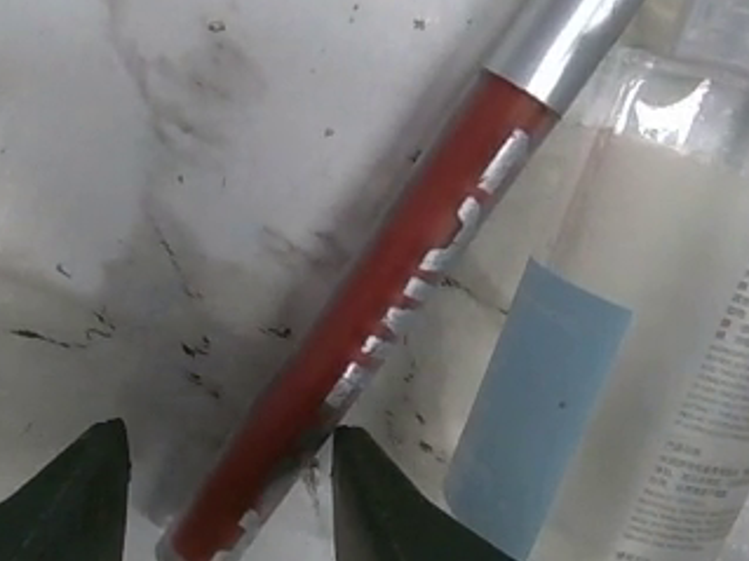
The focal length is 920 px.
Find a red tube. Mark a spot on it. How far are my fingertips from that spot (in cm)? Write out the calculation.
Where the fingertips would meet: at (229, 444), depth ~ 14.9 cm
Red tube: at (459, 181), depth ~ 13.2 cm
Forward = object depth - fingertip depth = 13.2 - 14.9 = -1.7 cm
Right of the fingertips ~ 3.4 cm
Down from the fingertips ~ -4.0 cm
Total distance = sqrt(forward**2 + right**2 + down**2) = sqrt((-1.7)**2 + 3.4**2 + (-4.0)**2) = 5.5 cm
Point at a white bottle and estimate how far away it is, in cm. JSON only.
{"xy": [740, 177], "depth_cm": 10.9}
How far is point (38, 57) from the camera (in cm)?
13.3
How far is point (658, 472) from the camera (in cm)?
12.0
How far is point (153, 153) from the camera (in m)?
0.139
